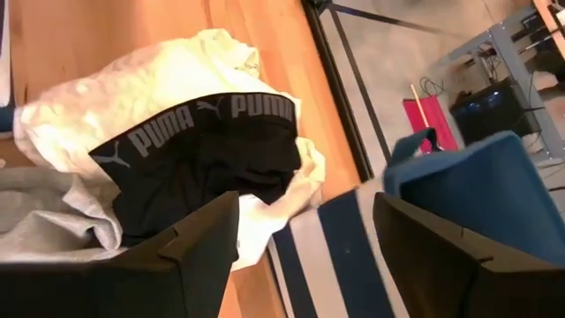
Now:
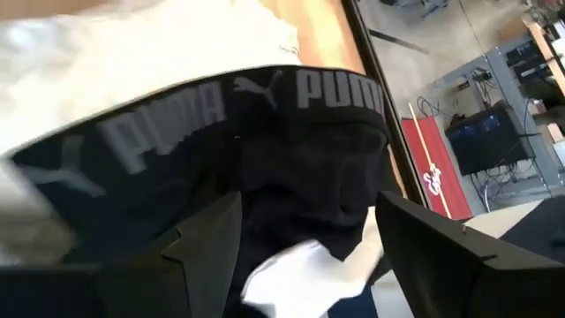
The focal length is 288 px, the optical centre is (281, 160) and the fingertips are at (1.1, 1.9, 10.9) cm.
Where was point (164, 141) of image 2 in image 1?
[159, 140]
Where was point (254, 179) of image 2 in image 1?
[208, 158]
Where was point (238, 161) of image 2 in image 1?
[200, 148]
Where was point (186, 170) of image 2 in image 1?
[172, 153]
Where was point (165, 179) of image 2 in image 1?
[160, 159]
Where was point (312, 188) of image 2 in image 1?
[238, 162]
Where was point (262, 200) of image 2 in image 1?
[215, 170]
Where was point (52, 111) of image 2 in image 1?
[101, 128]
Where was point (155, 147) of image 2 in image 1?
[154, 144]
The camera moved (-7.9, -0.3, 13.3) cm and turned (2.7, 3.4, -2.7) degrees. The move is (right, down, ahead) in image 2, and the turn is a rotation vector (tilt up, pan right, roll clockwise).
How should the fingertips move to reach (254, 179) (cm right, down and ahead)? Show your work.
In image 1: (208, 158)
Lens distortion: small
Without the rotation = (208, 158) rotated by (-2.7, -3.4, 2.7) degrees = (189, 168)
Parallax in x = 189 - 254 = -65 px
Pixels from centre = 189 - 281 = -92 px
Depth = (focal length * move right - pixels from centre * move ahead) / parallax = (288 * (-7.9) - (-92) * 13.3) / (-65) = (-2275.2 - (-1223.6)) / (-65) = -1051.6 / (-65) = 16.2 cm
Right of the camera = (x - centre x) * depth / focal length = (254 - 281) * 16.2 / 288 = -1.5 cm
Down from the camera = (y - centre y) * depth / focal length = (179 - 160) * 16.2 / 288 = 1.1 cm
From the fingertips = (right, down, depth) - fingertips = (-1.5, 1.1, 16.2) - (1.1, 1.9, 10.9) = (-2.6, -0.8, 5.3) cm
Between the fingers? no
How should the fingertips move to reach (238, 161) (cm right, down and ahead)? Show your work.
In image 1: (200, 148)
Lens distortion: small
Without the rotation = (200, 148) rotated by (-2.7, -3.4, 2.7) degrees = (182, 157)
Parallax in x = 182 - 238 = -56 px
Pixels from centre = 182 - 281 = -99 px
Depth = (focal length * move right - pixels from centre * move ahead) / parallax = (288 * (-7.9) - (-99) * 13.3) / (-56) = (-2275.2 - (-1316.7)) / (-56) = -958.5 / (-56) = 17.1 cm
Right of the camera = (x - centre x) * depth / focal length = (238 - 281) * 17.1 / 288 = -2.6 cm
Down from the camera = (y - centre y) * depth / focal length = (161 - 160) * 17.1 / 288 = 0.1 cm
From the fingertips = (right, down, depth) - fingertips = (-2.6, 0.1, 17.1) - (1.1, 1.9, 10.9) = (-3.7, -1.8, 6.2) cm
Between the fingers? no
